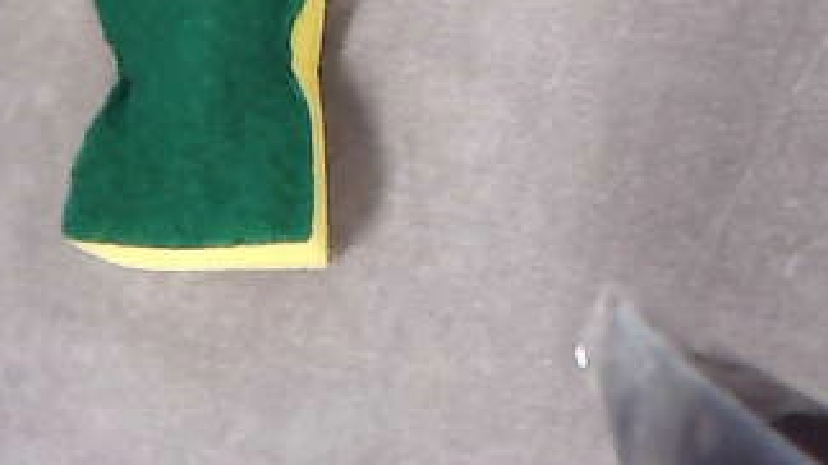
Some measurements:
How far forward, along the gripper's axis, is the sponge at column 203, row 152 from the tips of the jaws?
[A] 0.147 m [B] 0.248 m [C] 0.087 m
A
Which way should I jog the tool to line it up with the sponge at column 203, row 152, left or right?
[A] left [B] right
A
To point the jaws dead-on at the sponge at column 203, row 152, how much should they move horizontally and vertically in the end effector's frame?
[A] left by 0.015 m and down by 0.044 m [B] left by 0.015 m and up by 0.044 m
A
